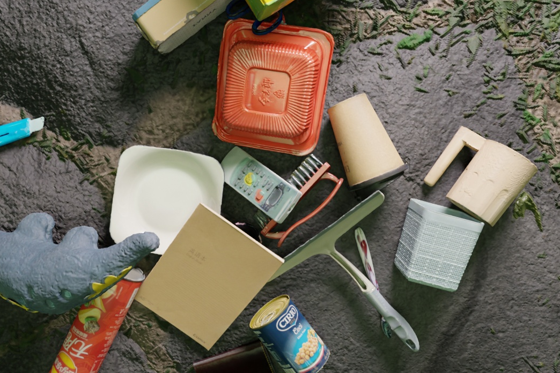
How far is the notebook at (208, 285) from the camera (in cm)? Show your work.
Edges: (242, 231), (174, 326)
Real span across the line of sight ~ 17.8 cm
Span in pixels = sqrt((242 - 174)**2 + (326 - 231)**2) = 117 px
Focal length ~ 490 px
Depth = focal length * real span / span in pixels = 490 * 17.8 / 117 = 74.5 cm
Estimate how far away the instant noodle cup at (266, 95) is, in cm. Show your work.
Edges: (281, 24), (261, 149)
Real span across the line of sight ~ 18.2 cm
Span in pixels = sqrt((281 - 261)**2 + (149 - 24)**2) = 127 px
Depth = focal length * real span / span in pixels = 490 * 18.2 / 127 = 70.2 cm
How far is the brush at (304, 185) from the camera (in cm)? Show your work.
Edges: (328, 162), (267, 238)
Real span across the line of sight ~ 14.6 cm
Span in pixels = sqrt((328 - 267)**2 + (238 - 162)**2) = 97 px
Depth = focal length * real span / span in pixels = 490 * 14.6 / 97 = 73.8 cm
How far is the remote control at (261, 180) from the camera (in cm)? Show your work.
Edges: (223, 159), (293, 209)
Real span across the line of sight ~ 12.7 cm
Span in pixels = sqrt((293 - 223)**2 + (209 - 159)**2) = 86 px
Depth = focal length * real span / span in pixels = 490 * 12.7 / 86 = 72.4 cm
